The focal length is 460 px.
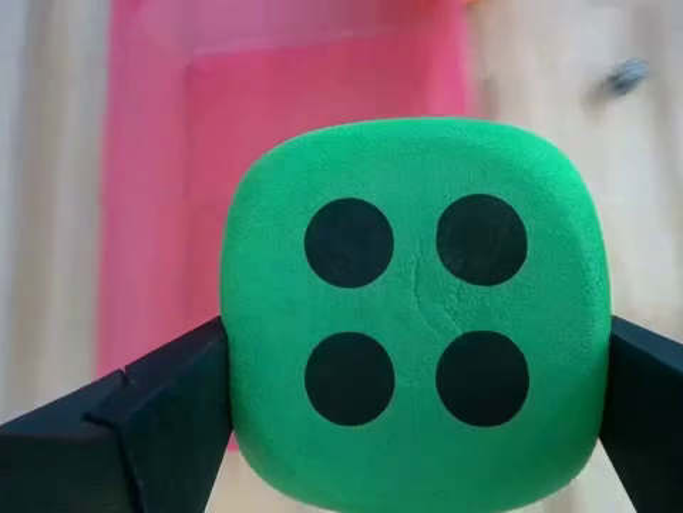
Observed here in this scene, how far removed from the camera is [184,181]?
30.1cm

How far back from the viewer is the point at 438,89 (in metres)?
0.29

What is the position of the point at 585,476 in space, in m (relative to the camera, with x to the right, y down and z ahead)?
(0.133, 0.120, 0.242)

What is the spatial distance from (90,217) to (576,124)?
12.34 inches

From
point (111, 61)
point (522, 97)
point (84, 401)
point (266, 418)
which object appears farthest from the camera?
point (522, 97)

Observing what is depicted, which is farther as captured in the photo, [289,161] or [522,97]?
[522,97]

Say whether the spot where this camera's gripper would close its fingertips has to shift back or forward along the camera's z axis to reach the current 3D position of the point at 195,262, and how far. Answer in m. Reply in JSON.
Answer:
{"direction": "forward", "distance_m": 0.184}

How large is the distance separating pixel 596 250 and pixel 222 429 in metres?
0.08

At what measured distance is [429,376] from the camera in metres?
0.08

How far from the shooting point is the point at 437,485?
83 millimetres

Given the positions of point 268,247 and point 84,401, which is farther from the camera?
point 268,247

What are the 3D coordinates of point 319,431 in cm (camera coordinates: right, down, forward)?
(-0.4, 3.2, 8.6)

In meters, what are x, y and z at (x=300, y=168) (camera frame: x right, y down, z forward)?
(-0.008, -0.017, 0.090)

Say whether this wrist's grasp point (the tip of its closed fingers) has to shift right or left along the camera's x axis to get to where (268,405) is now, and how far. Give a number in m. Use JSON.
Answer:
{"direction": "left", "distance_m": 0.031}

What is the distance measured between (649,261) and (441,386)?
0.782ft

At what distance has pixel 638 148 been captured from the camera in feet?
0.88

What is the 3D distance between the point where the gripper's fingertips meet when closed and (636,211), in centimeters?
22.6

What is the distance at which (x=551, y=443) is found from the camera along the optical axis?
8.0cm

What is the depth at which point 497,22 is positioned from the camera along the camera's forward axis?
29.6cm

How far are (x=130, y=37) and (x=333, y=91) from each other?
0.392ft

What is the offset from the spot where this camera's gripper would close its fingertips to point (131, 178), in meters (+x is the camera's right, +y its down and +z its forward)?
(-0.130, -0.060, 0.148)

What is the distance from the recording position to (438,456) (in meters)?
0.08

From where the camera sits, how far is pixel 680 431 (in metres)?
0.07

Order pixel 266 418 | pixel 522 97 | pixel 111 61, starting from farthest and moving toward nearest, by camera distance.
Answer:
pixel 522 97, pixel 111 61, pixel 266 418

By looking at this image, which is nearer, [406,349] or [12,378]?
[406,349]

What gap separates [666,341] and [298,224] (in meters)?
0.07

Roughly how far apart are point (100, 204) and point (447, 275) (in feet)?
0.94
